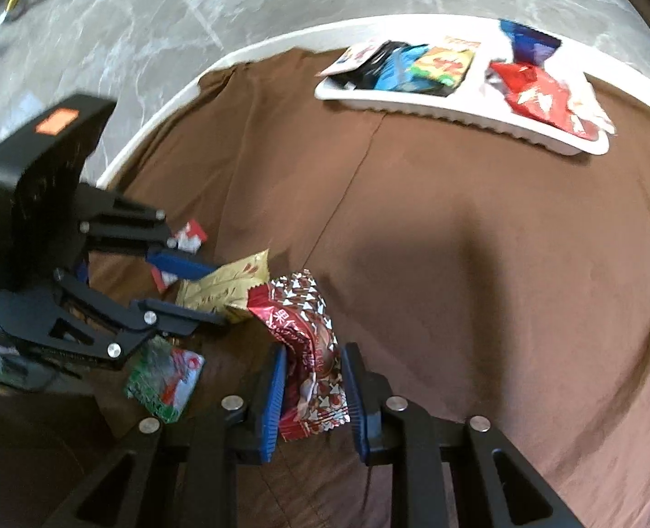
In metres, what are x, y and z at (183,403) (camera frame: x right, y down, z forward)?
(-0.099, 0.097, 0.161)

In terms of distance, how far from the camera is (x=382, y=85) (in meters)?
0.24

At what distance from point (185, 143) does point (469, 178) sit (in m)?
0.42

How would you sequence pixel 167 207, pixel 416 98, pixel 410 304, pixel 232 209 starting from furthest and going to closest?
pixel 167 207, pixel 232 209, pixel 416 98, pixel 410 304

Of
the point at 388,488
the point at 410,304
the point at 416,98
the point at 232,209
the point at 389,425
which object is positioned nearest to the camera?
the point at 389,425

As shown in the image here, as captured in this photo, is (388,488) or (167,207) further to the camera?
(167,207)

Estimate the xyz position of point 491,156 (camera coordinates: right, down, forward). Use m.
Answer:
(0.133, -0.086, 0.183)

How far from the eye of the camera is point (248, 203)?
248 millimetres

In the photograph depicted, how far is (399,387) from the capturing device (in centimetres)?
13.4

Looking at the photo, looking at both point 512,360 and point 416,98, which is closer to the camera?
point 512,360

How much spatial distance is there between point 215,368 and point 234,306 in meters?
0.05

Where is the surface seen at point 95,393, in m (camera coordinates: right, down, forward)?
(-0.249, 0.138, 0.202)

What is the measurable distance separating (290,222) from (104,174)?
0.50m

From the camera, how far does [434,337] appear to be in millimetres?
141

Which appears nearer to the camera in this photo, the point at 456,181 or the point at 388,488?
the point at 388,488

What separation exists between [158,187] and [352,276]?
0.34 metres

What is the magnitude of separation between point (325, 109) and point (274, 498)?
1.188ft

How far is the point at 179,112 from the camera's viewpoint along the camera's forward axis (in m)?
0.45

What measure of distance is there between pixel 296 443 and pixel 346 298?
0.09 metres

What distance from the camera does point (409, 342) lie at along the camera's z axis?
0.474 feet

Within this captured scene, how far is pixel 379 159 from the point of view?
8.64 inches

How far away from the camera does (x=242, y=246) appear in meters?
0.22

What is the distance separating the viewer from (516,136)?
0.18 metres
